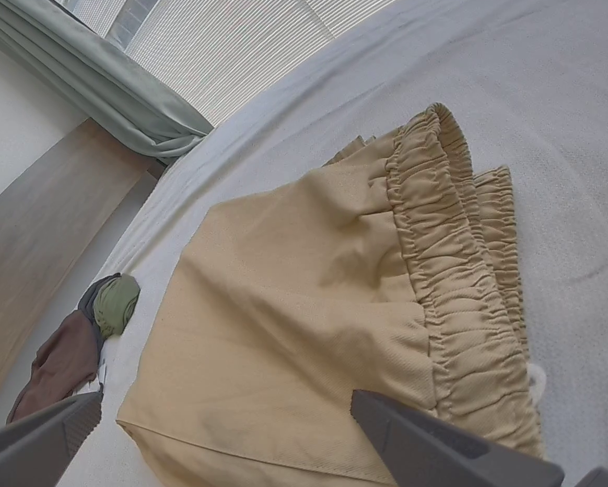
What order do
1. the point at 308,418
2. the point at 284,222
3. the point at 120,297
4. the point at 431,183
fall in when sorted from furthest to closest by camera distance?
the point at 120,297, the point at 284,222, the point at 431,183, the point at 308,418

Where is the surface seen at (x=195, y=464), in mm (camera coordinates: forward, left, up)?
(91, 42, -98)

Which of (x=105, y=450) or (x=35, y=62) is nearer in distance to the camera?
(x=105, y=450)

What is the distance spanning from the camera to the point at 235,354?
4.84 inches

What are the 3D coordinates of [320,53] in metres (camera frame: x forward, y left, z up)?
(0.769, -0.082, 0.586)

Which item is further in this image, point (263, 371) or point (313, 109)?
point (313, 109)

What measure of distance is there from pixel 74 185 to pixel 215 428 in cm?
117.2

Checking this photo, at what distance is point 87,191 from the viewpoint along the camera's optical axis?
85.7 cm

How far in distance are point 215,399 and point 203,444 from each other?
22mm

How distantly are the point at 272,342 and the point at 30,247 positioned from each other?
3.388ft

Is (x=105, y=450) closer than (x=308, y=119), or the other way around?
(x=105, y=450)

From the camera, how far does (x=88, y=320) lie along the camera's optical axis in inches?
14.48

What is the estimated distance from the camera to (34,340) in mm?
541

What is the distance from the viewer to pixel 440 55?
0.279 m

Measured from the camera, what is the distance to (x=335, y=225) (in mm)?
139

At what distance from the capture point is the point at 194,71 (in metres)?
1.022

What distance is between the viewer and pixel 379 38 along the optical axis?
473 mm

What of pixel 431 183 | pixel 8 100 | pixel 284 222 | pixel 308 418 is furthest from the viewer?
pixel 8 100

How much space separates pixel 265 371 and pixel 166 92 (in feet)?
4.160

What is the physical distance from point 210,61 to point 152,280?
1055mm

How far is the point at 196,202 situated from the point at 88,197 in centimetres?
75.3

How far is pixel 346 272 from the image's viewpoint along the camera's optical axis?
0.387 ft

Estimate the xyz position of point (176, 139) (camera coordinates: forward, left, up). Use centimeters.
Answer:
(108.9, 55.2, 48.3)
